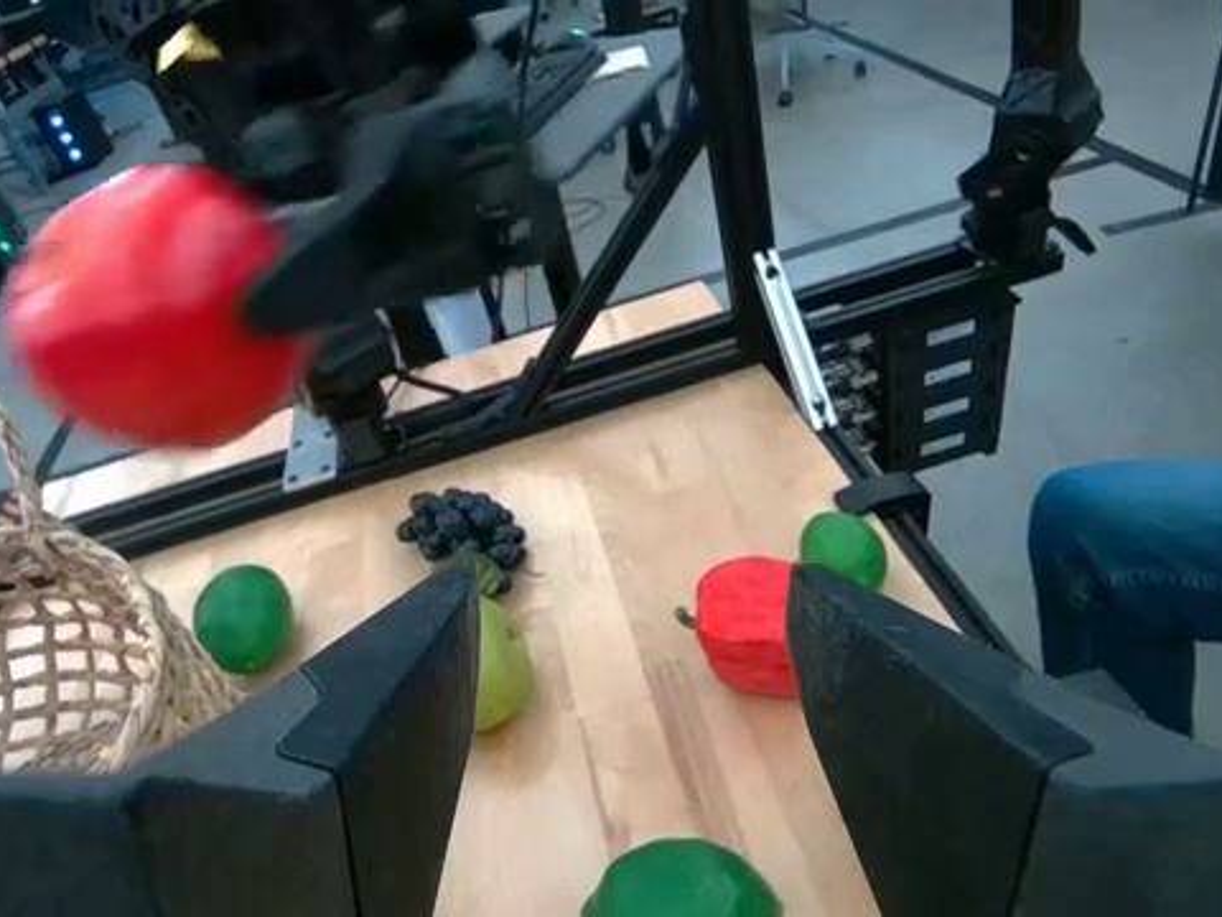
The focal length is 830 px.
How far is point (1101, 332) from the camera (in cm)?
191.7
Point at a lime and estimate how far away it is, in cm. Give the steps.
Location: (243, 602)
Opposite edges: (209, 582), (279, 652)
Apparent span = sqrt((279 - 209)^2 + (652 - 582)^2) = 99 px
Actual span ≈ 7.1 cm
Depth = focal length * actual span / apparent span = 830 * 7.1 / 99 = 59.5 cm
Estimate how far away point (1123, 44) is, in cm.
319.3
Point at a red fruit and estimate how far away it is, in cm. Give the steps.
Location: (141, 355)
Opposite edges: (120, 176), (186, 443)
Apparent span = sqrt((186 - 120)^2 + (443 - 176)^2) = 275 px
Actual span ≈ 7.4 cm
Depth = focal length * actual span / apparent span = 830 * 7.4 / 275 = 22.3 cm
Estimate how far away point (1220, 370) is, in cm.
172.8
